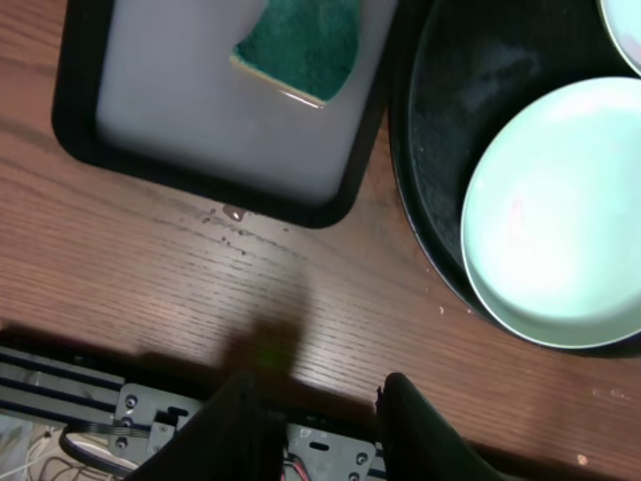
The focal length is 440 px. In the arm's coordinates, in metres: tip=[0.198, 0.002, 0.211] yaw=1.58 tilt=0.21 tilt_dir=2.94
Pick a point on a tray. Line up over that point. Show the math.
Tray: pixel (505, 48)
Going straight down, the gripper lands at: (305, 214)
Error right in the image ≈ 0.131 m
Error up in the image ≈ 0.109 m
Image right, in the arm's axes = (cos(yaw), sin(yaw)) = (cos(1.58), sin(1.58)) = (-0.009, 1.000)
Image up, in the arm's axes = (-sin(yaw), cos(yaw)) = (-1.000, -0.009)
Move = error right · image right + error up · image up = 0.131 · (-0.009, 1.000) + 0.109 · (-1.000, -0.009) = (-0.110, 0.130) m
Target = tip + move = (0.198, 0.002) + (-0.110, 0.130) = (0.088, 0.132) m
Length of the move = √((-0.110)² + 0.130²) = 0.170 m
Lined up to begin with (within 0.02 m)? 0.170 ≥ 0.02, so no
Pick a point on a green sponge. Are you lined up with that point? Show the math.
Green sponge: pixel (297, 51)
Going straight down, the gripper lands at: (305, 214)
Error right in the image ≈ -0.004 m
Error up in the image ≈ 0.100 m
Image right, in the arm's axes = (cos(yaw), sin(yaw)) = (cos(1.58), sin(1.58)) = (-0.009, 1.000)
Image up, in the arm's axes = (-sin(yaw), cos(yaw)) = (-1.000, -0.009)
Move = error right · image right + error up · image up = -0.004 · (-0.009, 1.000) + 0.100 · (-1.000, -0.009) = (-0.100, -0.005) m
Target = tip + move = (0.198, 0.002) + (-0.100, -0.005) = (0.098, -0.003) m
Length of the move = √((-0.100)² + (-0.005)²) = 0.100 m
Lined up (within 0.02 m)? 0.100 ≥ 0.02, so no
